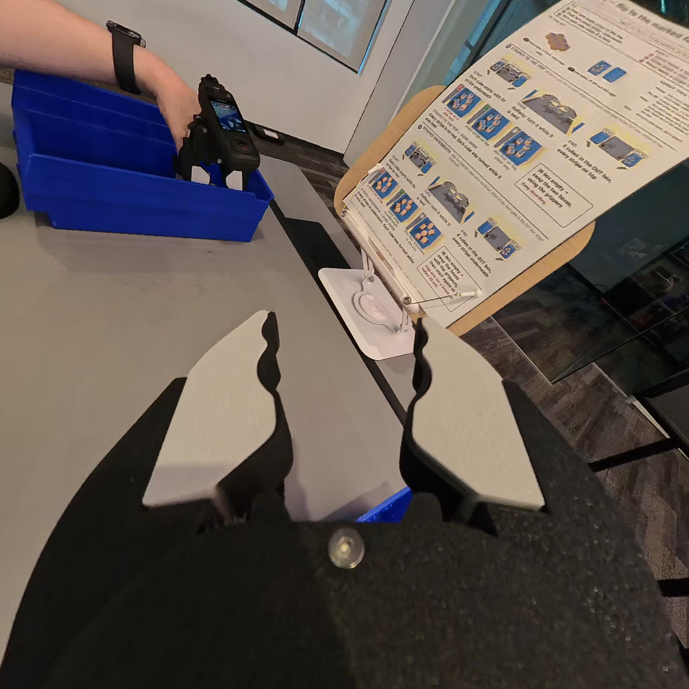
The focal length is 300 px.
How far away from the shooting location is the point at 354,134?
10.685 feet

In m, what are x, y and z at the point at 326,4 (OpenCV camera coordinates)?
(-0.143, -2.710, 2.341)

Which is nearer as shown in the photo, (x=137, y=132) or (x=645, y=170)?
(x=645, y=170)

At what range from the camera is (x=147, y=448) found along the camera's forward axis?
0.225ft

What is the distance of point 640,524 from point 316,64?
4.191 meters

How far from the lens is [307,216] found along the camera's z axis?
711mm

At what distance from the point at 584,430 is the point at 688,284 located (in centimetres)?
423.9

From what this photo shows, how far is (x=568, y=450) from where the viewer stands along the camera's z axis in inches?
2.73

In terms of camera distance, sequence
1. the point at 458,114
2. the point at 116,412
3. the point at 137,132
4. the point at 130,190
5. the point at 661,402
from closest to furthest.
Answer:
the point at 116,412 < the point at 130,190 < the point at 458,114 < the point at 137,132 < the point at 661,402

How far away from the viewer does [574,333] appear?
360.9 cm

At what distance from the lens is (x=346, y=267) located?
2.155ft

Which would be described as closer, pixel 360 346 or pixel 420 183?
pixel 420 183

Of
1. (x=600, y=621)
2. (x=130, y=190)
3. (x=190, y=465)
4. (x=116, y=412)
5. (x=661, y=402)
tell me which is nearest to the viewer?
(x=600, y=621)

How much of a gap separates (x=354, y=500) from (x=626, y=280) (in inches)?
261.60

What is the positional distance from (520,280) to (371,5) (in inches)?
138.26

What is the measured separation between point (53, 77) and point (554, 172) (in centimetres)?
65.5

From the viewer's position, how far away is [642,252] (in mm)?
4748

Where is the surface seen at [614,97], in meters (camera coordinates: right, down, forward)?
(0.310, -0.283, 0.335)

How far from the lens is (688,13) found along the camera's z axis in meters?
3.205

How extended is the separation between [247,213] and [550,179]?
428 mm

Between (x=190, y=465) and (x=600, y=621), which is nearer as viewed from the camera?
(x=600, y=621)

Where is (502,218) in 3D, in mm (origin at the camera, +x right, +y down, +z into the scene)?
(197, -158, 369)

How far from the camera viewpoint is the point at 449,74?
334.1cm
